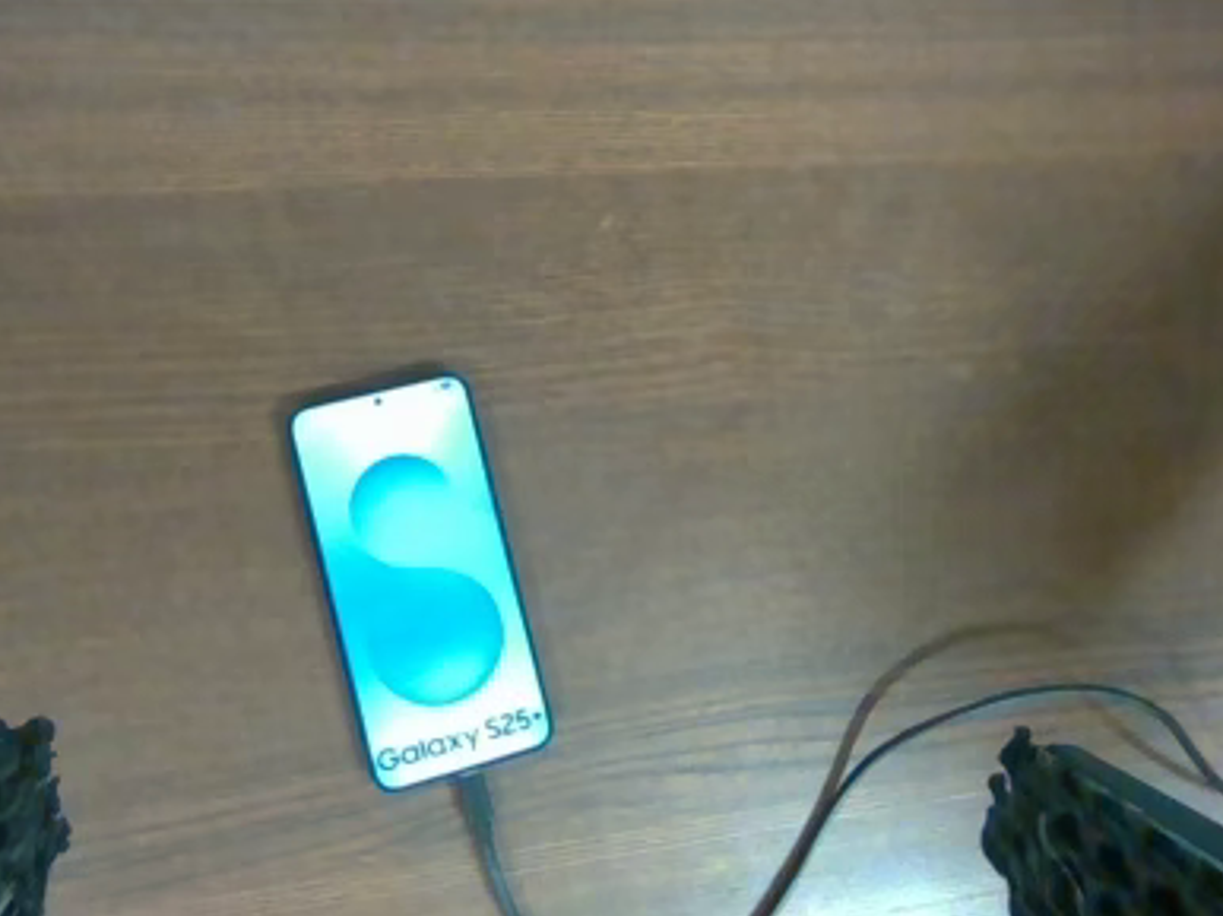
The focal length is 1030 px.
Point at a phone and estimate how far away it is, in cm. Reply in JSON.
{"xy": [388, 445], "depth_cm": 42.0}
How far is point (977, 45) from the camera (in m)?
0.508
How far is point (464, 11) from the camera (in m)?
0.455
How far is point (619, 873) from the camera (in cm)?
43.0
